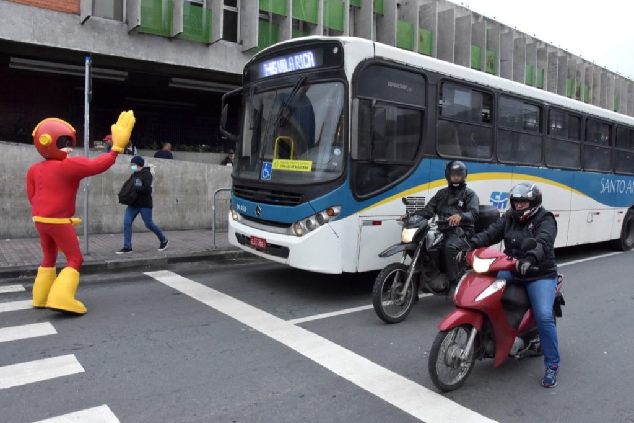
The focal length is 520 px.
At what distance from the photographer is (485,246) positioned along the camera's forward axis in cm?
462

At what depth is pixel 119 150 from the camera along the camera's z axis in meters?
6.20

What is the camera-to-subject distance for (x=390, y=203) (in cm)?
687

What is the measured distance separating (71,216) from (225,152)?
11.4 m

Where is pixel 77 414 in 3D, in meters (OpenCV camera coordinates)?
(-1.68, 1.41, 3.61)

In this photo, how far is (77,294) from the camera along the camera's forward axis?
6953 mm

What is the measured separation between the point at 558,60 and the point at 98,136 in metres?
25.8

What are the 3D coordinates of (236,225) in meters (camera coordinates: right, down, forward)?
(-1.20, 0.21, 7.66)

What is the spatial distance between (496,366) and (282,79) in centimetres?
454

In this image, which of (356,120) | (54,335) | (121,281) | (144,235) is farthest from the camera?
(144,235)

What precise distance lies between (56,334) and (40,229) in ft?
4.30

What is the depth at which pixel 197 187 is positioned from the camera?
13.3 m

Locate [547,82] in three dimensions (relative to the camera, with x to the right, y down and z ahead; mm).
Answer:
(13235, -7392, 29703)

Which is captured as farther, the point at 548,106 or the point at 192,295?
the point at 548,106

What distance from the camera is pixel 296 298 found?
6934 millimetres

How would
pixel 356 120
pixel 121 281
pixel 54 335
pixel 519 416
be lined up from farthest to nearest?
pixel 121 281 > pixel 356 120 > pixel 54 335 > pixel 519 416

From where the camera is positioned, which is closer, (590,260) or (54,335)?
(54,335)

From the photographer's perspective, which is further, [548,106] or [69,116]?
[69,116]

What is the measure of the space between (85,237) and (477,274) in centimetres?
723

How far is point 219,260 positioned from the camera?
9906 mm

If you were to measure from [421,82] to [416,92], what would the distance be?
18cm

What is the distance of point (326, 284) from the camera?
780 centimetres

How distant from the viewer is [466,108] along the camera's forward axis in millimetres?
7922
